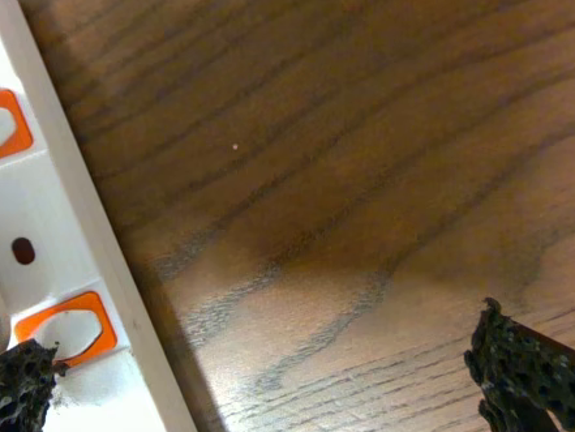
Question: Looking at this photo, is the surface at (519, 302) farther from the camera than the surface at (34, 418)?
Answer: Yes

Question: Tell me the distance between the surface at (34, 418) and the surface at (398, 142). (Unit: cm) Tell me briefly.
Answer: roughly 10.8cm

Question: Say the depth of the surface at (307, 137). (Unit: cm) Tell me briefly.
Answer: Depth: 11.6cm.

Question: How far away from the viewer does the surface at (72, 81) sit in cm? Tell me briefly.
Answer: The depth is 11.5cm.

Question: Does the gap between the lens and the surface at (398, 142) exceed 20cm?
Answer: No

Question: What distance is the surface at (114, 371) from the camera at in cm? Tell me briefly.
Answer: Somewhere near 10.2cm.

Question: What is the Euclidean distance between the surface at (307, 137) and the surface at (72, 81) in cm? Tell me briefly.
Answer: Looks like 6.9cm.

